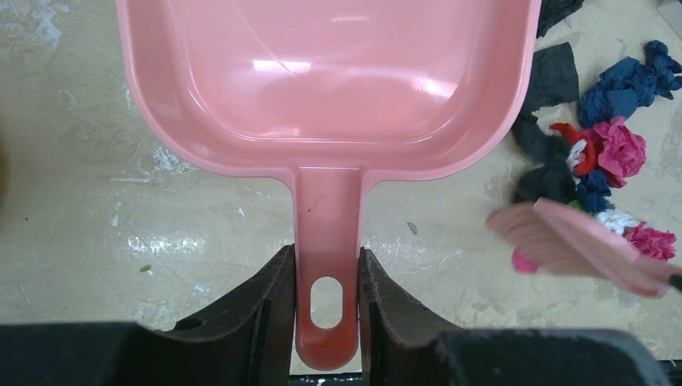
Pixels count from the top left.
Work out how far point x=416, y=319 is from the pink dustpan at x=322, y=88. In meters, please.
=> Somewhere around 0.098 m.
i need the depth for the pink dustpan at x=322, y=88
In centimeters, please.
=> Looks like 13.9 cm.
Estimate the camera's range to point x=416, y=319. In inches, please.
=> I'd say 2.9 in.
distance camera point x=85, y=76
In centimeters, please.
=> Roughly 23.3 cm.
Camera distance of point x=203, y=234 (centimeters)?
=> Close to 26.7 cm.
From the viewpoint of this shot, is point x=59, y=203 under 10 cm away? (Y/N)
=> N
